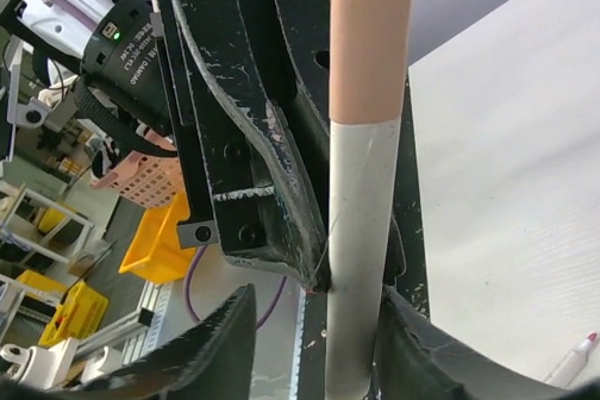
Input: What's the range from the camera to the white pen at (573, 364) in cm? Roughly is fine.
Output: 32 cm
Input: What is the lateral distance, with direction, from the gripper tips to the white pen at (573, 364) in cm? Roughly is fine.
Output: right by 18 cm
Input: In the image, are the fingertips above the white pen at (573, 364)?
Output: yes
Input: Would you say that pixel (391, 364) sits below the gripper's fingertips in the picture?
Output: yes
